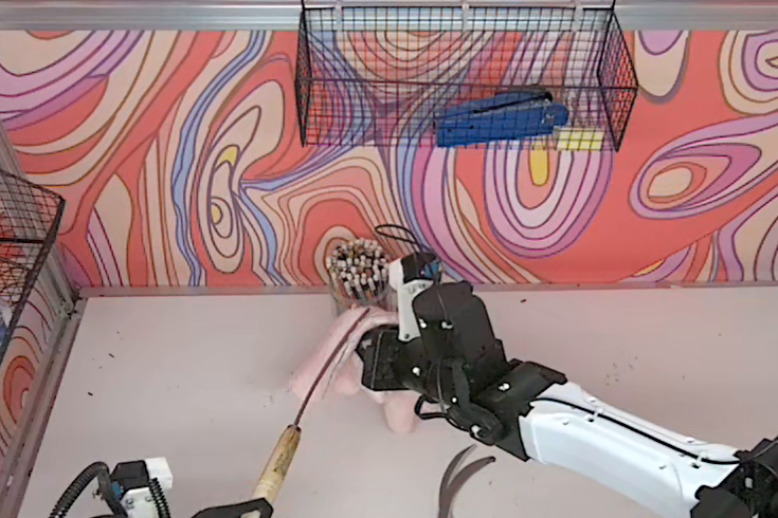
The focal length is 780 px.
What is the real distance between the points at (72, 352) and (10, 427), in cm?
13.7
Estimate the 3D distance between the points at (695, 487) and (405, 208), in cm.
71.8
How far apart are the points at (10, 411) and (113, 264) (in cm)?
27.6
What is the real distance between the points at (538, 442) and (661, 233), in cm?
65.7
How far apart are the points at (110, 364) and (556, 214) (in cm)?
70.1
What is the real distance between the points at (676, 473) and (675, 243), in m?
0.740
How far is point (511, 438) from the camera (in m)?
0.680
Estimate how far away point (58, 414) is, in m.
1.089
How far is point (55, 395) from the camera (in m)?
1.104
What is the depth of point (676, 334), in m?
1.175
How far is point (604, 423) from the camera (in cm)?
62.2
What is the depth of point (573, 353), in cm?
113.9
